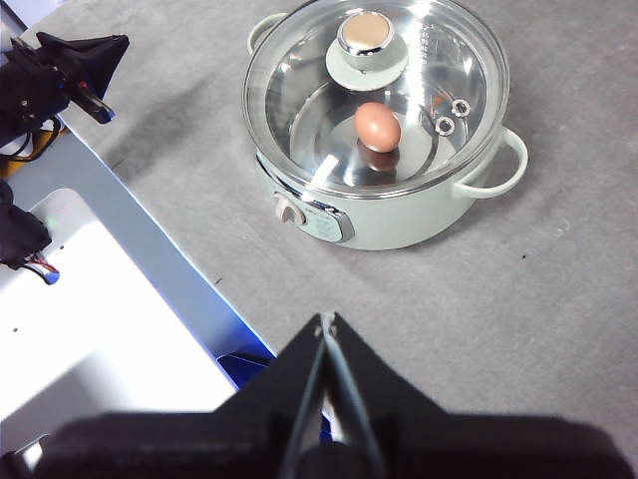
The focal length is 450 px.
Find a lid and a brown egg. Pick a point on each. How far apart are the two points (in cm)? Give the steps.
Lid: at (424, 59), depth ≈ 46.6 cm
Brown egg: at (377, 127), depth ≈ 45.8 cm
Gap in the image plane ≈ 8.7 cm
Depth gap = 46.6 - 45.8 = 0.8 cm
Total distance = √(gap in the image plane² + depth gap²) = √(8.7² + 0.8²) = 8.7 cm
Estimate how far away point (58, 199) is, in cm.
57.1
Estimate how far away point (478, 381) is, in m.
0.428
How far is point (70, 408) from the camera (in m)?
0.462
